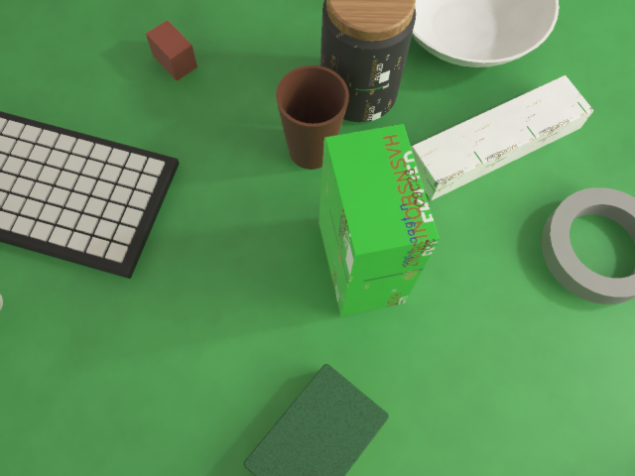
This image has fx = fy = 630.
Q: Taking 300 mm as the threshold, is pixel (x=438, y=367) beyond it from the camera? Return a boolean.
A: True
Q: When you look at this photo, can you tell me which of the two, the box near (x=499, y=136) or the sponge near (x=319, y=430), is positioned farther away from the camera that took it?
A: The box.
Q: Checking: how far is pixel (x=533, y=131) from my camera right now?
A: Roughly 628 mm.
Q: Am I right that pixel (x=424, y=22) is closer to the camera than pixel (x=96, y=207), or not? Return a boolean.
A: False
Q: Please report the distance between the lens and the cup near (x=311, y=105).
A: Roughly 622 mm.
Q: What depth would a depth sensor at the camera report for pixel (x=484, y=51)?
A: Roughly 702 mm.
Q: Range to pixel (x=140, y=201)?
A: Roughly 608 mm.
Q: Give me the depth of pixel (x=611, y=281).
A: Roughly 581 mm.
